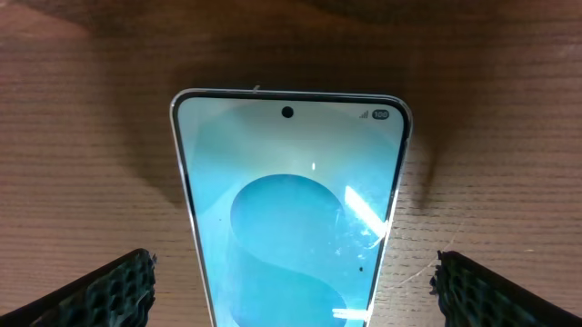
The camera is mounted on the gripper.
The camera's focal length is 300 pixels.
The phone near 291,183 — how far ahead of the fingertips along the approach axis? 1.3 cm along the approach axis.
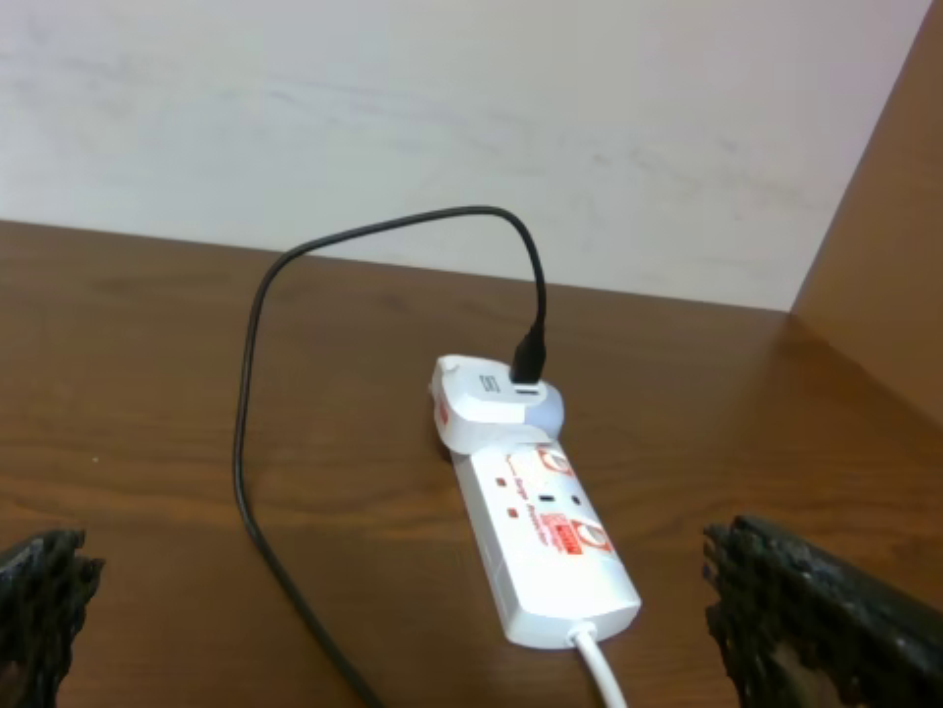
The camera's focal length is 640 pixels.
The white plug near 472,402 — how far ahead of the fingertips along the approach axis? 23.0 cm along the approach axis.
